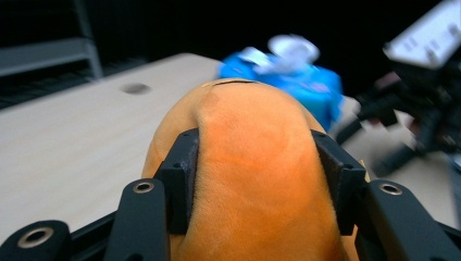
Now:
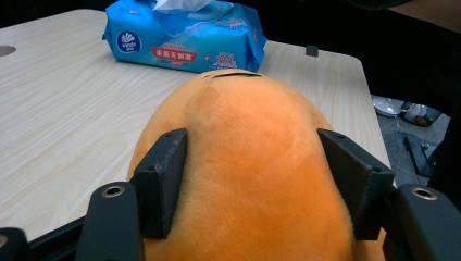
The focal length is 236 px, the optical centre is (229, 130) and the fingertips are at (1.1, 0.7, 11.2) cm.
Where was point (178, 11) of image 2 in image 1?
[271, 73]
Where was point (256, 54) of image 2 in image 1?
[334, 115]
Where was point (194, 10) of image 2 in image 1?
[284, 73]
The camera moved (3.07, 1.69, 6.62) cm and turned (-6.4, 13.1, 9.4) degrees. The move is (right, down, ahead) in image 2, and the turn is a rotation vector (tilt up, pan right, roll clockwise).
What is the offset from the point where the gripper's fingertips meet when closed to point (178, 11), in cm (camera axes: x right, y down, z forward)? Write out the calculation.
Match in image 1: (271, 73)
Lens distortion: small
Without the rotation = (271, 73) rotated by (6.4, -13.1, -9.4) degrees = (205, 43)
Parallax in y = 43 - 11 = 32 px
Pixels from centre = 43 - 130 = -87 px
Depth = (focal length · move down - pixels from centre · move ahead) / parallax = (236 · 1.69 - (-87) · 6.62) / 32 = (398.84 - (-575.94)) / 32 = 974.78 / 32 = 30.5 cm
Right of the camera = (x - centre x) · depth / focal length = (178 - 229) · 30.5 / 236 = -6.6 cm
Down from the camera = (y - centre y) · depth / focal length = (11 - 130) · 30.5 / 236 = -15.4 cm
Offset = (right, down, depth) - fingertips = (-6.6, -15.4, 30.5) - (1.1, 0.7, 11.2) = (-7.7, -16.1, 19.3) cm
Between the fingers? no
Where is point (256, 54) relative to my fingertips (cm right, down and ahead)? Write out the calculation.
Match in image 1: (334, 115)
Lens distortion: small
Without the rotation = (334, 115) rotated by (6.4, -13.1, -9.4) degrees = (270, 78)
Parallax in y = 78 - 54 = 24 px
Pixels from centre = 78 - 130 = -52 px
Depth = (focal length · move down - pixels from centre · move ahead) / parallax = (236 · 1.69 - (-52) · 6.62) / 24 = (398.84 - (-344.24)) / 24 = 743.08 / 24 = 31.0 cm
Right of the camera = (x - centre x) · depth / focal length = (256 - 229) · 31.0 / 236 = 3.5 cm
Down from the camera = (y - centre y) · depth / focal length = (54 - 130) · 31.0 / 236 = -10.0 cm
Offset = (right, down, depth) - fingertips = (3.5, -10.0, 31.0) - (1.1, 0.7, 11.2) = (2.4, -10.7, 19.8) cm
Between the fingers? no
